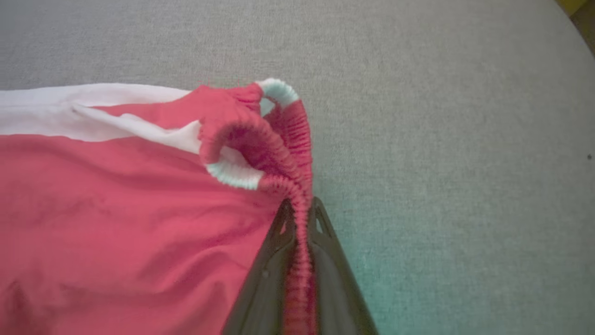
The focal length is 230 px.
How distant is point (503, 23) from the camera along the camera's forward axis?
192mm

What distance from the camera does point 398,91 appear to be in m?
0.163

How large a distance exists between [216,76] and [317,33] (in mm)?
88

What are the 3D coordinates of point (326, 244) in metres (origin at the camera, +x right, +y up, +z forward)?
(0.009, -0.019, 0.076)

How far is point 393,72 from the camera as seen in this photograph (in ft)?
0.552

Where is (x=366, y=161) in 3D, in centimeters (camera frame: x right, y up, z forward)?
(4.4, 1.6, 14.7)

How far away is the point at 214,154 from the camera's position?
87mm

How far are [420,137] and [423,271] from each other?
0.279 ft

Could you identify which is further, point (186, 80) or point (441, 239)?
point (186, 80)

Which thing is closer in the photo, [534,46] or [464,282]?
[464,282]

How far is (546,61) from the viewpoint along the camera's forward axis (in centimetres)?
17.9

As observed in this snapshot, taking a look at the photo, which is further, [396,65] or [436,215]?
[396,65]

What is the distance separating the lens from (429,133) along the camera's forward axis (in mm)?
153

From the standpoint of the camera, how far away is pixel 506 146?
5.94 inches

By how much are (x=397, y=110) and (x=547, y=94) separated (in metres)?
0.125

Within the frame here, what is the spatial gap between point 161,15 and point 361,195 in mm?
229

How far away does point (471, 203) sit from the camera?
13.9cm
